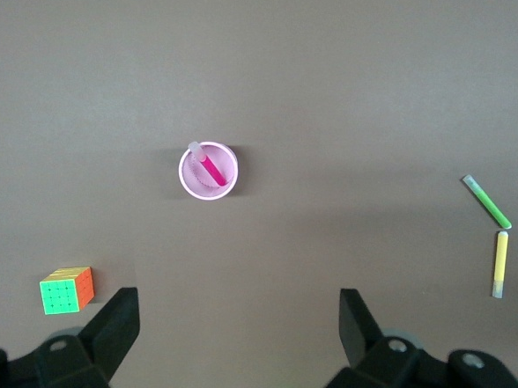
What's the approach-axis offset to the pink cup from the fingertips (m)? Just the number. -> 0.365
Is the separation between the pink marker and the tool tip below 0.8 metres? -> Yes
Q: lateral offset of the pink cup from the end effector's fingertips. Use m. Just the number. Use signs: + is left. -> +0.041
